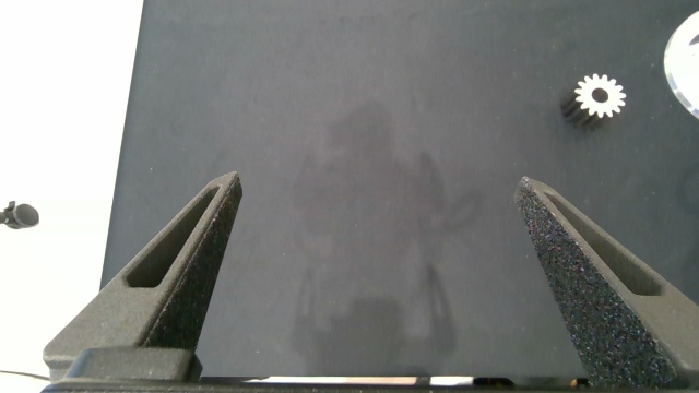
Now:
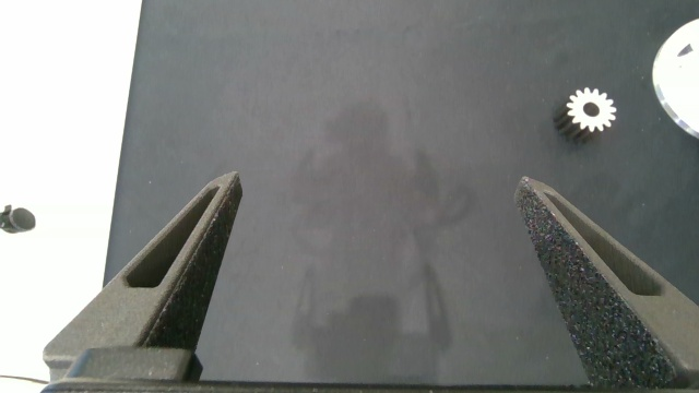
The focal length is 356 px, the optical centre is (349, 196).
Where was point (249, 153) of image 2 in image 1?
[251, 140]
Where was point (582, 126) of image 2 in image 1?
[591, 112]
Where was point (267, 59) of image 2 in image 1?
[270, 46]
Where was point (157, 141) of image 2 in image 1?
[159, 127]
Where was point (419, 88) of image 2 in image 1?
[424, 76]
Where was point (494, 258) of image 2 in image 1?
[500, 246]
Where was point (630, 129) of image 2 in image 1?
[640, 116]
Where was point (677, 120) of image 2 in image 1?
[691, 109]
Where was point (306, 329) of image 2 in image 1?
[308, 317]
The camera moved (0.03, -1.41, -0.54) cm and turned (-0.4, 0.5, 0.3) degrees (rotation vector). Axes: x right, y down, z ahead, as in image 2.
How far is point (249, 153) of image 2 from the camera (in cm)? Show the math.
Match in image 1: (251, 140)
Lens distortion: small
With the camera's turn undone = (251, 140) rotated by (0.4, -0.5, -0.3) degrees = (247, 138)
Parallax in y = 138 - 153 = -15 px
Pixels from centre = 138 - 196 = -58 px
Depth = (focal length * move down - pixels from centre * move ahead) / parallax = (356 * (-1.41) - (-58) * (-0.54)) / (-15) = (-501.96 - 31.32) / (-15) = -533.28 / (-15) = 35.6 cm
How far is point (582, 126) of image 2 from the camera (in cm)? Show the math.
Match in image 1: (591, 112)
Lens distortion: small
With the camera's turn undone = (591, 112) rotated by (0.4, -0.5, -0.3) degrees = (586, 109)
Parallax in y = 109 - 126 = -17 px
Pixels from centre = 109 - 196 = -87 px
Depth = (focal length * move down - pixels from centre * move ahead) / parallax = (356 * (-1.41) - (-87) * (-0.54)) / (-17) = (-501.96 - 46.98) / (-17) = -548.94 / (-17) = 32.3 cm
